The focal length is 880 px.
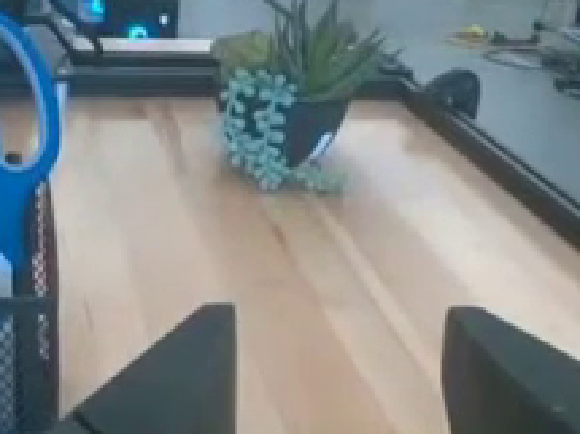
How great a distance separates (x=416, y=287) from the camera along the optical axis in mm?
506

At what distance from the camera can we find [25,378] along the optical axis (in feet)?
0.949

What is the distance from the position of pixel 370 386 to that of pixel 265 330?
63mm

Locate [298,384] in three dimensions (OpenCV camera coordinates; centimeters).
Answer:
(0.3, 7.9, 41.2)

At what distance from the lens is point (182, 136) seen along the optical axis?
0.669 metres

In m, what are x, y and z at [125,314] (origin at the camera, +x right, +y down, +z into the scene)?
(-0.085, 0.050, 0.443)

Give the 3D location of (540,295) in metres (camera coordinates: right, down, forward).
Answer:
(0.144, 0.045, 0.513)

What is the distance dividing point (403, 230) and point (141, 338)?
20.9cm

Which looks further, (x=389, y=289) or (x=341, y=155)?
(x=341, y=155)

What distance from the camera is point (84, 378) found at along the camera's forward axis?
393 millimetres

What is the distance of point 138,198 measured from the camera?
563mm

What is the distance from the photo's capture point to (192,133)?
677mm

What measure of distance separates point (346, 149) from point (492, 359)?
596mm

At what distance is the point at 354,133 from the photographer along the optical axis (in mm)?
715

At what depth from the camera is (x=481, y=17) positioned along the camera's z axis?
4032mm

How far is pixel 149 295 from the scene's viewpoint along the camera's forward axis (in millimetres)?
462

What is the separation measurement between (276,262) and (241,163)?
0.390ft

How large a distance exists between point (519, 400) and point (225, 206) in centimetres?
49.1

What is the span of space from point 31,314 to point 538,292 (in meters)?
0.327
